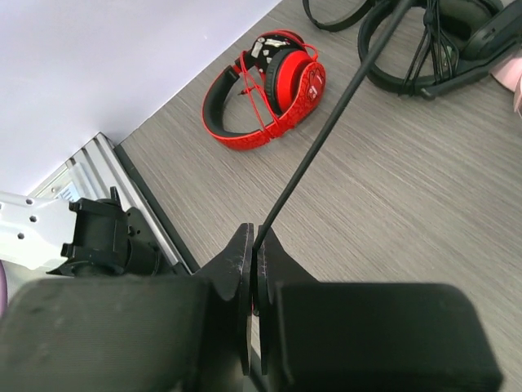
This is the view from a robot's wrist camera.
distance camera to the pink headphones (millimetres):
371
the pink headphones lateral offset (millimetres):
right 290
